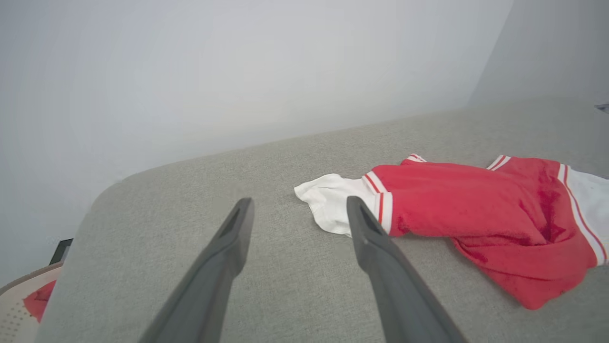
### Estimate the camera's range to the point at x=142, y=248. Report lengths in centimetres.
around 30.0 cm

### Looking at this photo, what's the depth of the point at x=135, y=218, in centimetres?
around 34.0 cm

### How far is the point at x=461, y=294 from me, looking through this camera, in centimetres?
around 23.8 cm

